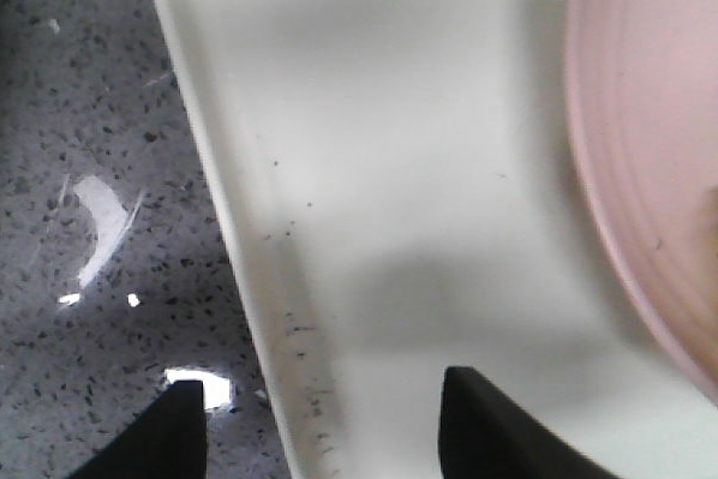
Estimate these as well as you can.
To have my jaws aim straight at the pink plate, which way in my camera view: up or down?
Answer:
up
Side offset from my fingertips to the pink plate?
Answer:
8.1 cm right
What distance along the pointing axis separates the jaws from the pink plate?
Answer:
5.5 cm
